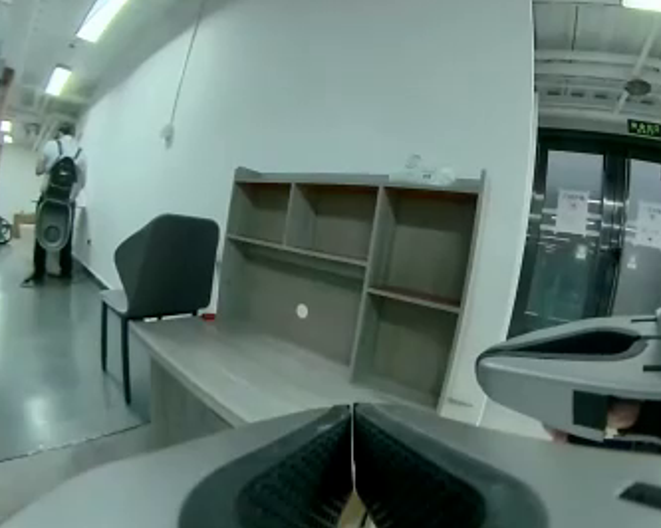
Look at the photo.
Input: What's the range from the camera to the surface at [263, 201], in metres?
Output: Looks like 1.158 m.
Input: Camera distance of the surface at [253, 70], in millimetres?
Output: I'd estimate 1247 mm.
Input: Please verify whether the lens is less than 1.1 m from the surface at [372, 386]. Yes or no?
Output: yes
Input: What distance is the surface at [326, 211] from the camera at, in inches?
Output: 39.1 in or so.
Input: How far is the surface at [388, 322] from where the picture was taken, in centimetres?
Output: I'd say 86.4 cm.
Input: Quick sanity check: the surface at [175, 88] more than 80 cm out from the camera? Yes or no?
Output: yes
